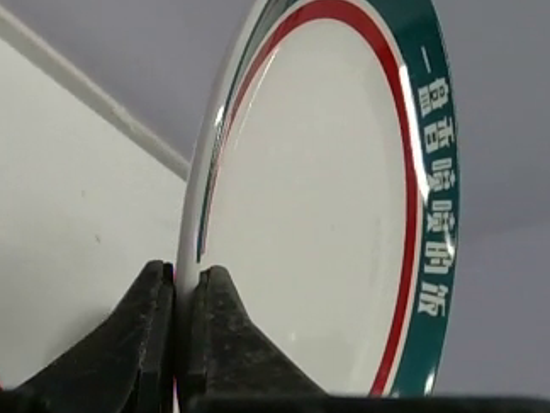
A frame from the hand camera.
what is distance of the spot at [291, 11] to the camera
I'd estimate 177 mm.
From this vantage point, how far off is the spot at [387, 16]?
It's 220 mm away.
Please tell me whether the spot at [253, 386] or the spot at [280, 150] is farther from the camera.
The spot at [280, 150], it's more distant.
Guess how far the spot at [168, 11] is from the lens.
Somewhere near 540 mm.
